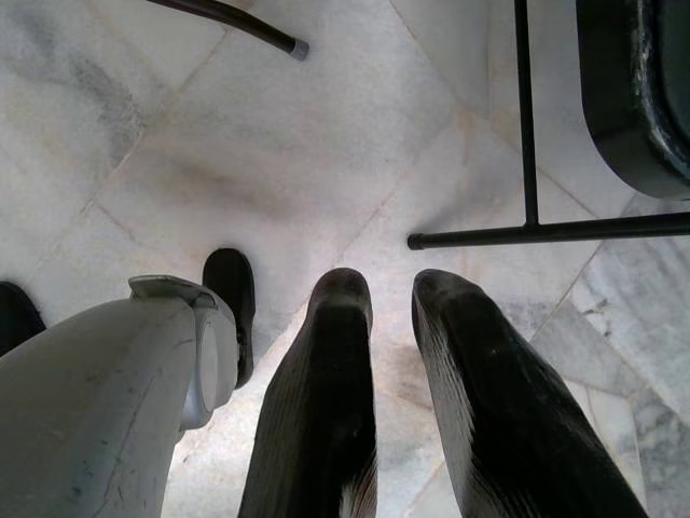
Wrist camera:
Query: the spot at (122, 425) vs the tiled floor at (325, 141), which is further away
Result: Looks like the tiled floor at (325, 141).
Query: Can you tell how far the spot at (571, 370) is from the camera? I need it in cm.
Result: 69.1 centimetres or so.
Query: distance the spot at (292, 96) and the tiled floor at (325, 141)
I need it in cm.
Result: Best guess: 7.7 centimetres.
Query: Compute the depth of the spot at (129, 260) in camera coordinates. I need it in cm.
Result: That's 60.2 centimetres.
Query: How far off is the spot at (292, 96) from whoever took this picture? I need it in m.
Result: The depth is 0.611 metres.
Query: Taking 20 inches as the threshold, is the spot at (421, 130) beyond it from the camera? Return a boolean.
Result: True
